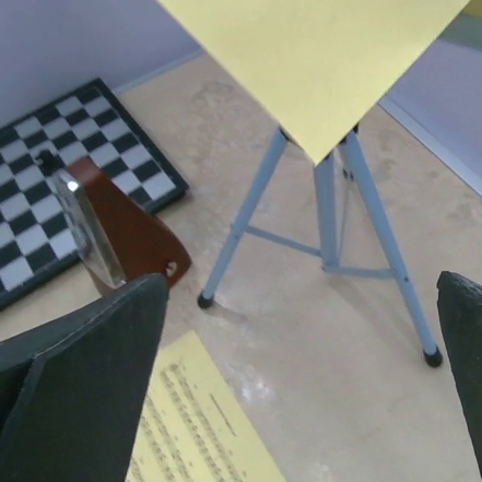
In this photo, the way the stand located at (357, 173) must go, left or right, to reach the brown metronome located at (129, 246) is left.
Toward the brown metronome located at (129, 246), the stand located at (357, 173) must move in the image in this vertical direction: down.
